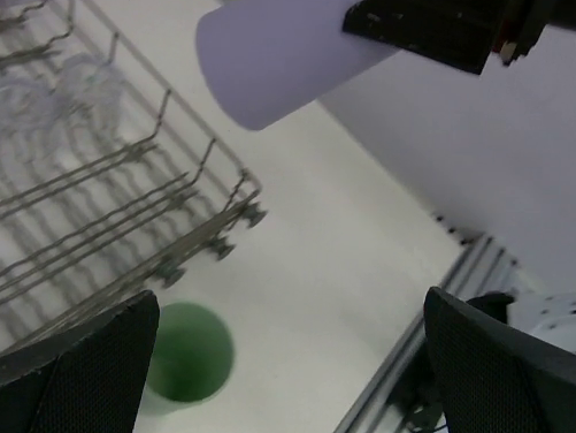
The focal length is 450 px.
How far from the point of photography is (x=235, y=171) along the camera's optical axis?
64.8 centimetres

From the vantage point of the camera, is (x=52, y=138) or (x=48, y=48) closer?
(x=52, y=138)

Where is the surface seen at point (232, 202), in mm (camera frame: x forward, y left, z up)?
(614, 74, 19)

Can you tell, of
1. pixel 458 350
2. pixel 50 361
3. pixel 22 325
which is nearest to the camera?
pixel 50 361

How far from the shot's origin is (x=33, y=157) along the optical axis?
0.501m

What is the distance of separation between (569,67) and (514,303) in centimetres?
35.2

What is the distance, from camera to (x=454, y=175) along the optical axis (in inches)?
31.80

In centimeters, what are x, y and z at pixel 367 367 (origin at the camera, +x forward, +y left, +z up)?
(56.7, -10.2, -19.4)

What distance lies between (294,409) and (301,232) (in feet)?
0.791

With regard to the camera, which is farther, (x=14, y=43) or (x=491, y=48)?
(x=14, y=43)

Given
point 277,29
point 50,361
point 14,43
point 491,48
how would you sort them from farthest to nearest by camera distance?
point 14,43
point 277,29
point 491,48
point 50,361

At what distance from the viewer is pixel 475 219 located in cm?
82.2

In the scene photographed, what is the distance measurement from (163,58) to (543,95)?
57.0 centimetres

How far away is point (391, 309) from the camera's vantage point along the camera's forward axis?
24.91 inches

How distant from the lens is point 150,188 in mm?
572

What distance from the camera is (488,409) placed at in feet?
0.317

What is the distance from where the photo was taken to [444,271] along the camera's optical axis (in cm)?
72.0

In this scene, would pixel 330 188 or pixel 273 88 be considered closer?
pixel 273 88

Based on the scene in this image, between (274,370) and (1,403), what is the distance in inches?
18.46

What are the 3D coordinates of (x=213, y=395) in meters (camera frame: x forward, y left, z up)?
(0.348, 0.059, -0.141)

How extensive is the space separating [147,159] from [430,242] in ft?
1.504

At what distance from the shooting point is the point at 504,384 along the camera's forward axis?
89 millimetres

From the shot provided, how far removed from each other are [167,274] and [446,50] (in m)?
0.314
